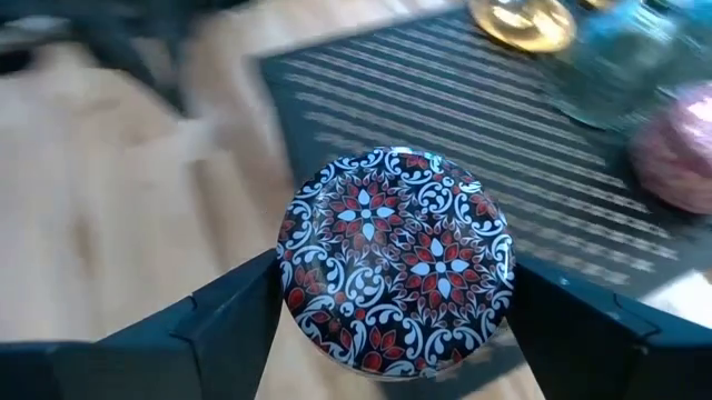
[INFO] camera depth of pixel (x=126, y=165): 344 millimetres
[INFO] the patterned holder seen at (x=396, y=265) observed depth: 85 millimetres
[INFO] pixel (x=594, y=43) depth: 205 millimetres
[INFO] farthest of pixel (x=162, y=101) and pixel (x=58, y=171): pixel (x=58, y=171)
[INFO] point-to-point distance the patterned holder seen at (x=396, y=265)–pixel (x=162, y=101): 209 millimetres
[INFO] range to pixel (x=586, y=99): 209 millimetres
